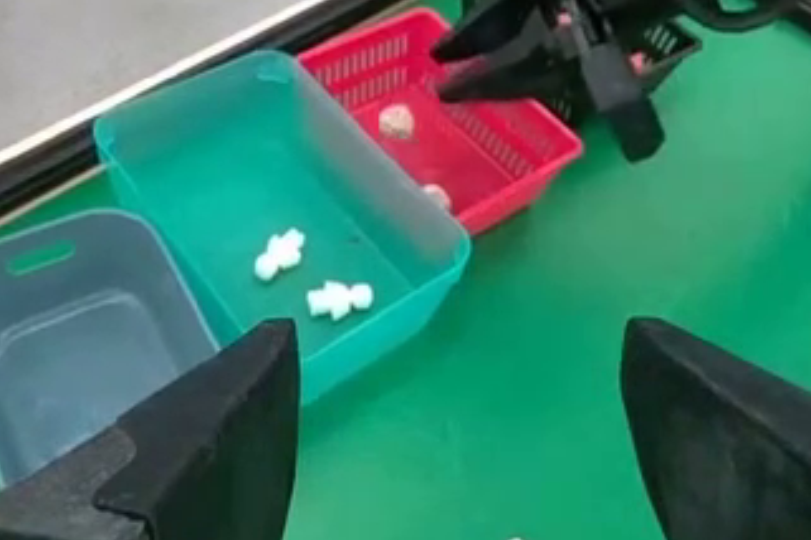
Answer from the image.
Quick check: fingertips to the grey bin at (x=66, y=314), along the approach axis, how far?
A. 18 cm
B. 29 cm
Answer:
B
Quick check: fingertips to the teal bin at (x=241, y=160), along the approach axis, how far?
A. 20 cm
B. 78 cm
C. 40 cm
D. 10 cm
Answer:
C
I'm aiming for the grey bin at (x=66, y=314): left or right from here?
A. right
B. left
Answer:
B
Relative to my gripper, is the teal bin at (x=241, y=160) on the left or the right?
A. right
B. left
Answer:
B
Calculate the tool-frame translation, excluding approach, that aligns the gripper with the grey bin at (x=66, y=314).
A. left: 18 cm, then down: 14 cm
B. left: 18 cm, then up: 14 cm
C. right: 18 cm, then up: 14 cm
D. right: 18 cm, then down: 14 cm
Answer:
A
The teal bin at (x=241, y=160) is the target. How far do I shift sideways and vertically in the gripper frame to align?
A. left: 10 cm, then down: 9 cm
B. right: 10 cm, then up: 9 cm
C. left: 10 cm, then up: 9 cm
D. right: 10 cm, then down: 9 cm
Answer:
A
